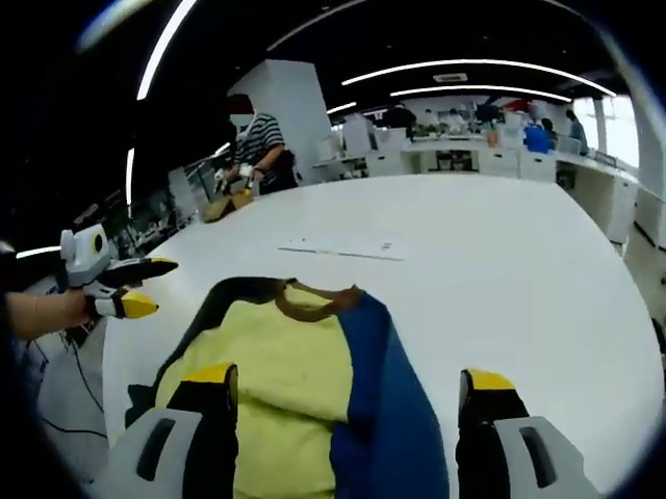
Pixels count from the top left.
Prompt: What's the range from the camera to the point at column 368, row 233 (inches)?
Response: 17.4in

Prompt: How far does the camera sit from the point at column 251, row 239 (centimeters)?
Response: 60.7cm

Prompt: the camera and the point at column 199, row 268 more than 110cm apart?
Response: no

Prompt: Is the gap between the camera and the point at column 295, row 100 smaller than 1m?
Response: no

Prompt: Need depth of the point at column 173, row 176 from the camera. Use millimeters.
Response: 4093mm

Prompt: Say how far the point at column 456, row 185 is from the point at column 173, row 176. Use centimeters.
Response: 628.8cm

